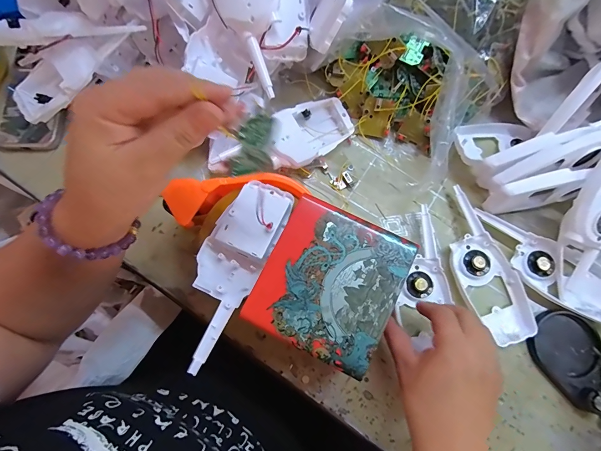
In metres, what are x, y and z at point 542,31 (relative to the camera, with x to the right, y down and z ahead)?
(0.236, -0.189, 0.318)

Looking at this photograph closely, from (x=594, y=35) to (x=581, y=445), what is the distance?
1.329 ft

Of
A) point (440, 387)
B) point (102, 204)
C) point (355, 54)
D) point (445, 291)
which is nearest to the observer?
point (102, 204)

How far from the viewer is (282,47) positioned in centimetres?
32.5

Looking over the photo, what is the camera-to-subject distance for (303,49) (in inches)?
13.24

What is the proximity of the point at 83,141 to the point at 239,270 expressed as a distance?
6.12 inches

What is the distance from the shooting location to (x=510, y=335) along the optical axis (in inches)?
12.60

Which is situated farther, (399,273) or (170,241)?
(170,241)

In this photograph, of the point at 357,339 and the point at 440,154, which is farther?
the point at 440,154

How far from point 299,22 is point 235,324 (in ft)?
1.044

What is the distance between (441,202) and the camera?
369 millimetres

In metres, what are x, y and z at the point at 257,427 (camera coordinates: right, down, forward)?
(-0.050, 0.234, 0.358)

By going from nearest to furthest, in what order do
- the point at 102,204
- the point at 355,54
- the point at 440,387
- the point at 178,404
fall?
1. the point at 102,204
2. the point at 440,387
3. the point at 178,404
4. the point at 355,54

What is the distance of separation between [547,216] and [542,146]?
0.093m

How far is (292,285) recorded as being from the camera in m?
0.253

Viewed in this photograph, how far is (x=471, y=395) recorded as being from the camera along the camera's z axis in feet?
0.740

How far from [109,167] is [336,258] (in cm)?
17.0

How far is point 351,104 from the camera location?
38.9 centimetres

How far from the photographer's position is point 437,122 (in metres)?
0.326

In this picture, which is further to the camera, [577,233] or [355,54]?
[355,54]

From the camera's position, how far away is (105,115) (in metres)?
0.165

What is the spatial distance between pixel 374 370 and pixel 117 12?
500 mm

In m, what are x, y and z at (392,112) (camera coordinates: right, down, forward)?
(0.108, -0.131, 0.376)
